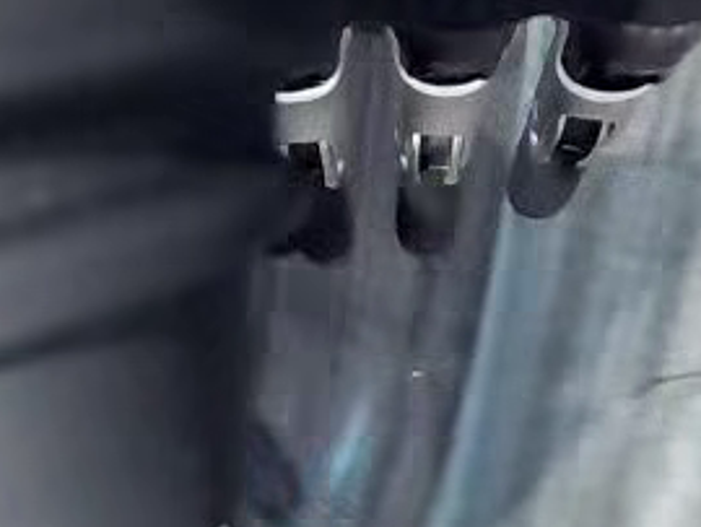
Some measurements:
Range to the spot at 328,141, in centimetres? 14.3 centimetres.
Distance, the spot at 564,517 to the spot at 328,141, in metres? 0.535 metres.
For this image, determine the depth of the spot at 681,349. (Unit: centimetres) 56.8 centimetres.
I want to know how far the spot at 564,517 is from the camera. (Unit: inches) 23.6 inches.
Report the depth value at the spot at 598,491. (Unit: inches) 23.3 inches.
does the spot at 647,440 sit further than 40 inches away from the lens No.
